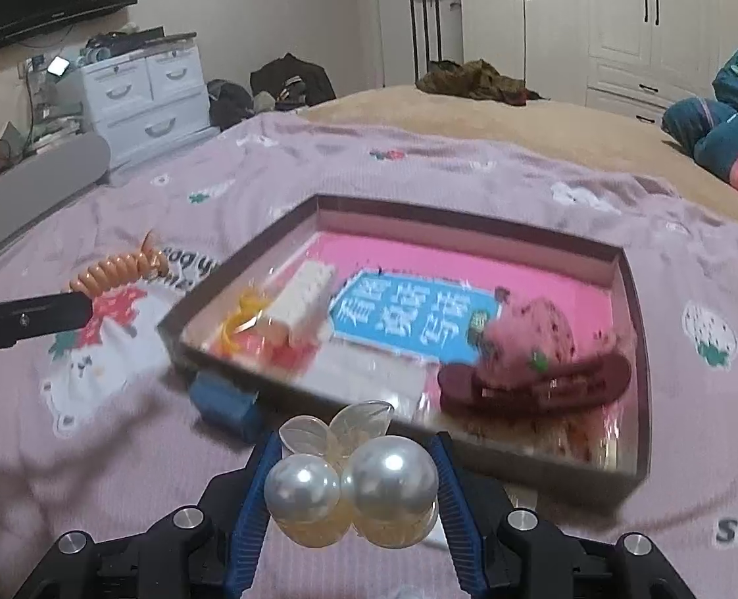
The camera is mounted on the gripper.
Prompt: The point at (359, 453) and the point at (173, 548): which one is nearer to the camera? Reply in plain English.
Response: The point at (173, 548), by the look of it.

Prompt: From the camera, how far is the point at (83, 48)? Reply in plain English.
Response: About 107.2 cm from the camera.

Prompt: Along the viewing direction, how far away is the point at (210, 70)? Reply in plain English.
Response: Approximately 183.6 cm.

Prompt: Which has the lower depth value, the point at (337, 553) or the point at (250, 423)? Reply in plain English.
Response: Closer: the point at (337, 553)

Prompt: Depth estimate for the point at (153, 98), please. Reply in plain English.
Response: Approximately 125.8 cm.

